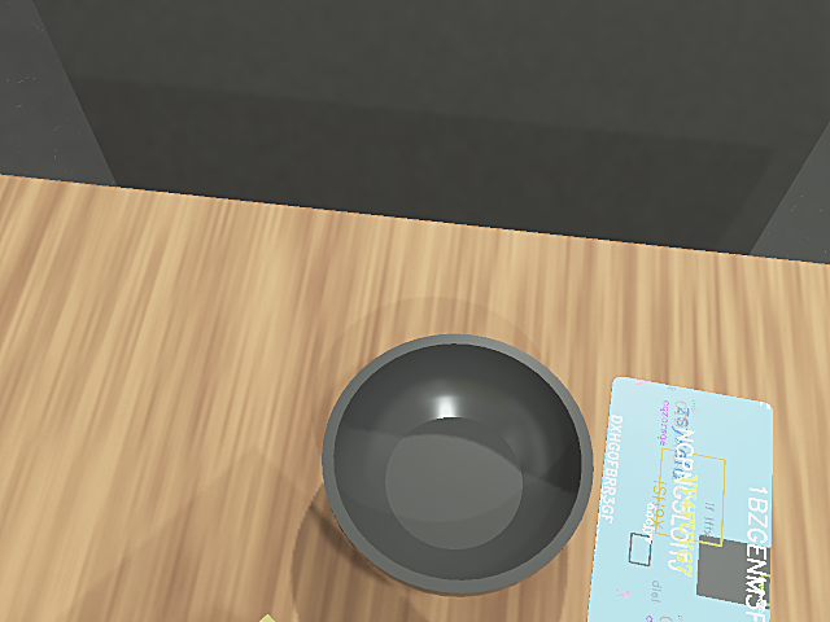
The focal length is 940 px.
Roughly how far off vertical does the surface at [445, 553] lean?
around 59 deg
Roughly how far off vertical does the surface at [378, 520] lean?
around 51 deg
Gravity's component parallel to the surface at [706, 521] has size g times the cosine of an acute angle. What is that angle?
around 90 deg
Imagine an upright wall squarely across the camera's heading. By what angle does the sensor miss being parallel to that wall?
around 62 deg
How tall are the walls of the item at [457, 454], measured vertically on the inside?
around 2.5 cm
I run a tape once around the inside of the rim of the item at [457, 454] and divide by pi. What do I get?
around 7.4 cm
